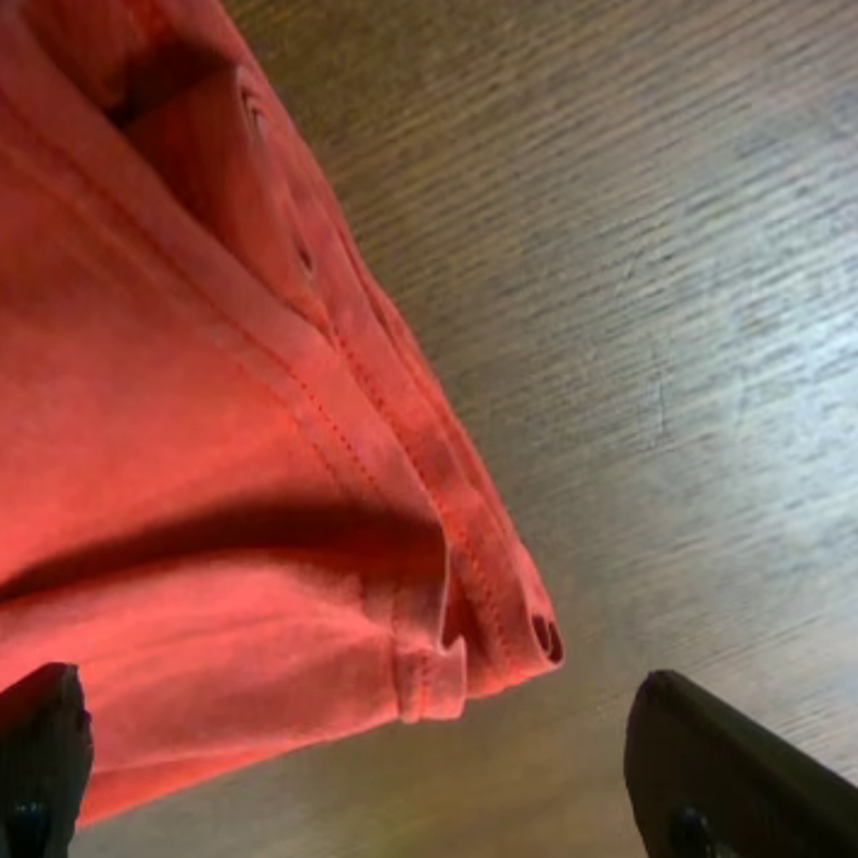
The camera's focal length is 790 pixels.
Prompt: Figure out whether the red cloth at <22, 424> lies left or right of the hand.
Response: Left.

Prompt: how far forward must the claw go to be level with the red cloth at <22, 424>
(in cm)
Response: 6.9 centimeters.

